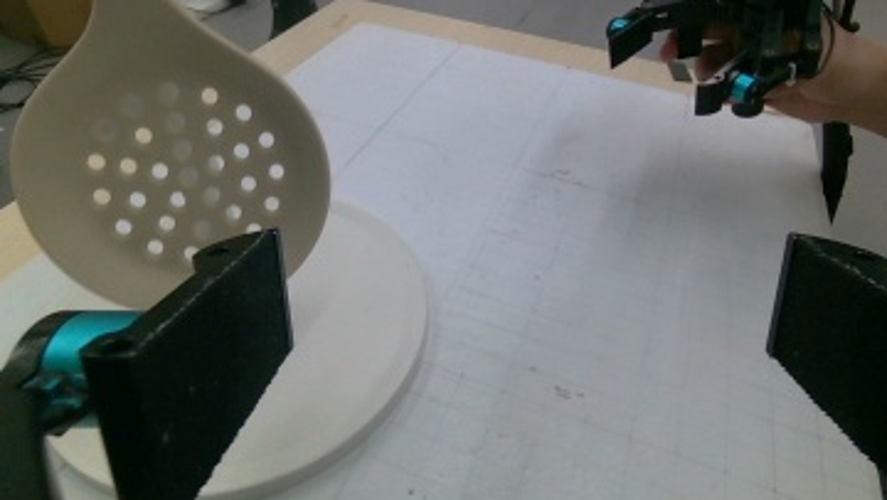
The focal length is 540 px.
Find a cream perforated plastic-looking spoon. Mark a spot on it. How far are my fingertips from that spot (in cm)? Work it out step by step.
Where the fingertips would meet: at (521, 262), depth ≈ 11.4 cm
Cream perforated plastic-looking spoon: at (168, 153), depth ≈ 19.8 cm
Ahead = object depth − fingertip depth = 19.8 − 11.4 = 8.4 cm
Right of the fingertips ≈ -12.4 cm
Down from the fingertips ≈ -3.5 cm
Total distance = √(ahead² + right² + down²) = √(8.4² + (-12.4)² + (-3.5)²) = 15.4 cm
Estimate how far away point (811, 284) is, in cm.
8.5
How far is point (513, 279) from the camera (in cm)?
35.3
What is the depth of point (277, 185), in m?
0.209
